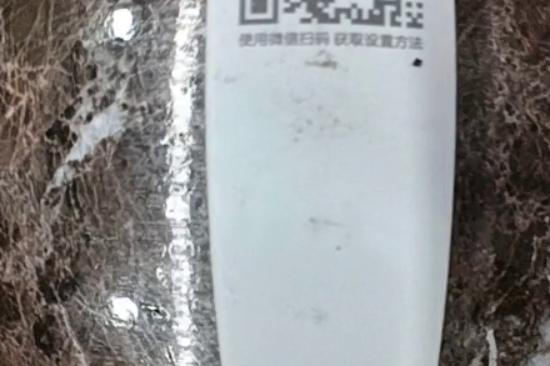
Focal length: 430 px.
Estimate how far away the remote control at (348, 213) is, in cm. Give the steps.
True size: about 3.6 cm
Edge pixels: (209, 213), (451, 213)
Apparent size = 451 - 209 = 242 px
Distance = focal length * true size / apparent size = 430 * 3.6 / 242 = 6.4 cm
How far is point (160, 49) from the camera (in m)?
0.089
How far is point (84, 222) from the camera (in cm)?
9.3
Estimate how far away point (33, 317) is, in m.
0.096
